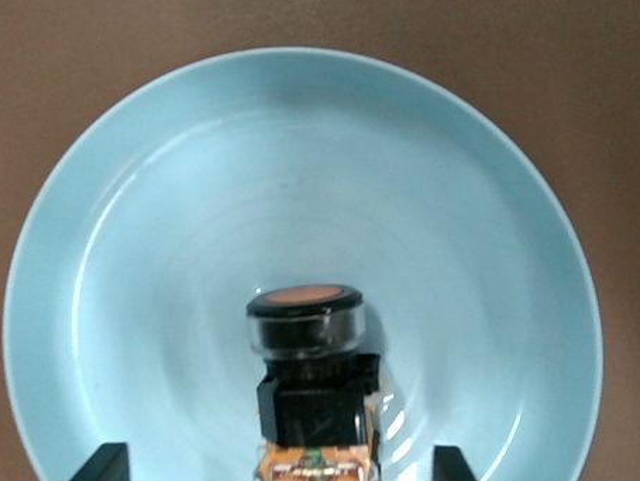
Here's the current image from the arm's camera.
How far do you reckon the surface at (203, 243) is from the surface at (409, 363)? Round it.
Approx. 8 centimeters
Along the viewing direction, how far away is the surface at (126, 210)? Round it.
Approx. 18 centimeters
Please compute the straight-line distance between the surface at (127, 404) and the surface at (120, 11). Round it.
Approx. 14 centimeters
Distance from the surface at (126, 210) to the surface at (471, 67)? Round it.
Approx. 12 centimeters
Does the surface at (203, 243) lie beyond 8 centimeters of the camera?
Yes
